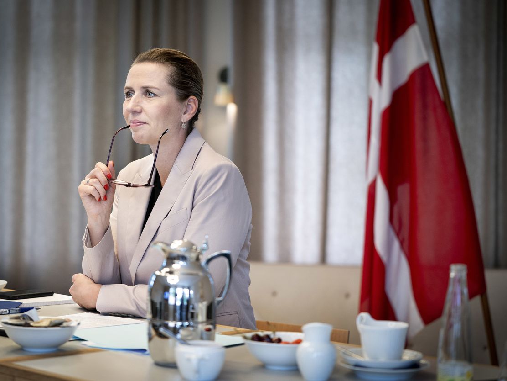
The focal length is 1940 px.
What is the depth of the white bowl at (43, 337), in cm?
354.9
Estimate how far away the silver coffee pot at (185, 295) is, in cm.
345.6
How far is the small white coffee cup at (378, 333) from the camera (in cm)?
340.2
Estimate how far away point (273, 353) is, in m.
3.44
